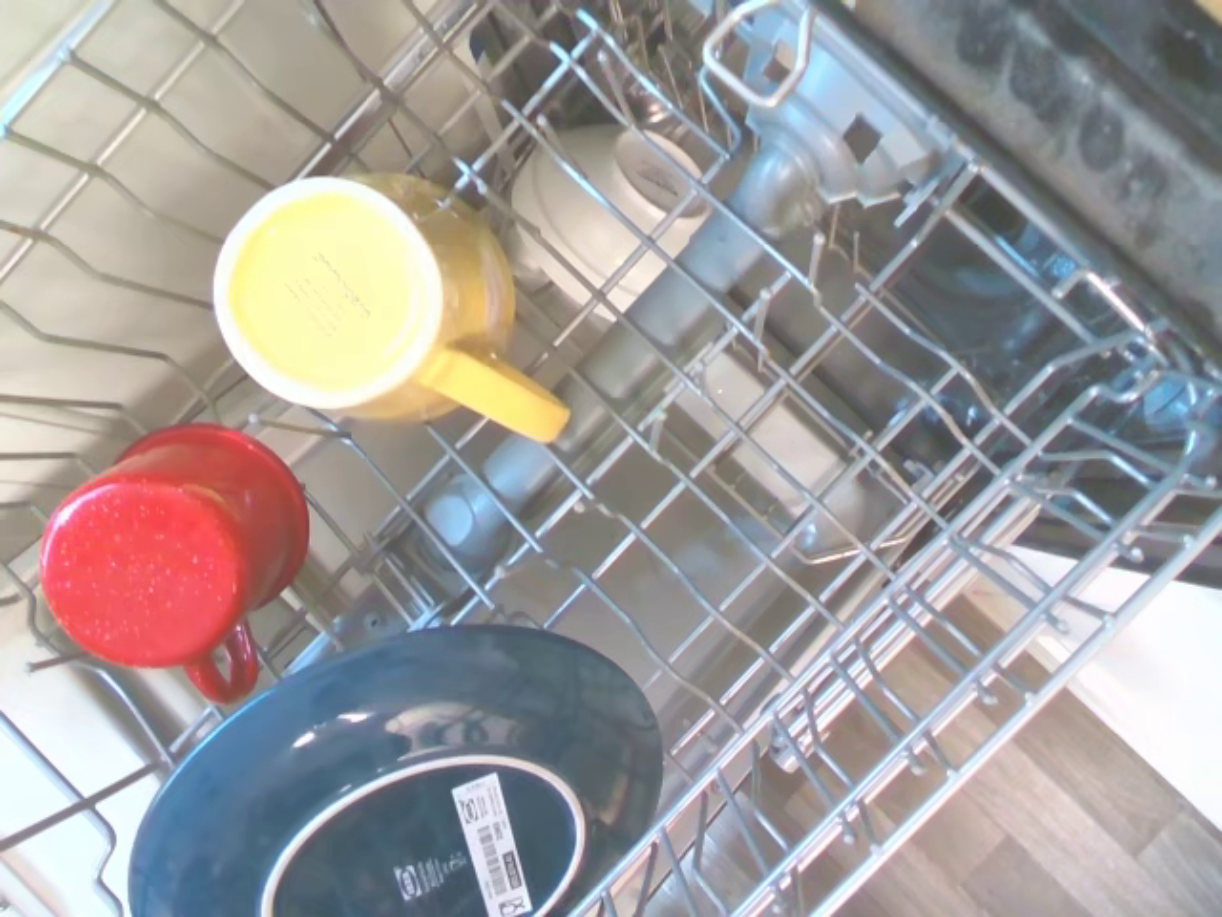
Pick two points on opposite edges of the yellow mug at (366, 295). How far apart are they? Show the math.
Actual size: about 12.1 cm
Edges: (214, 277), (512, 313)
Apparent size = sqrt((512 - 214)^2 + (313 - 277)^2) = 300 px
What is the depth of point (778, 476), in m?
0.521
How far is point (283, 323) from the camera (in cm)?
40.9
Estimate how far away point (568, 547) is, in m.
0.536
